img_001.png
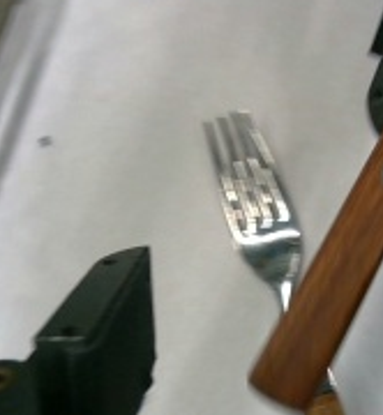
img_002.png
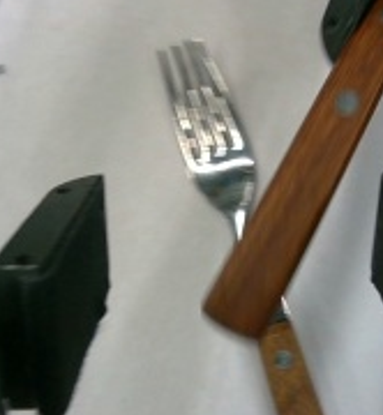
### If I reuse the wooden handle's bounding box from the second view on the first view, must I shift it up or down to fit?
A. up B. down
B

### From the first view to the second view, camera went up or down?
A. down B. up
A

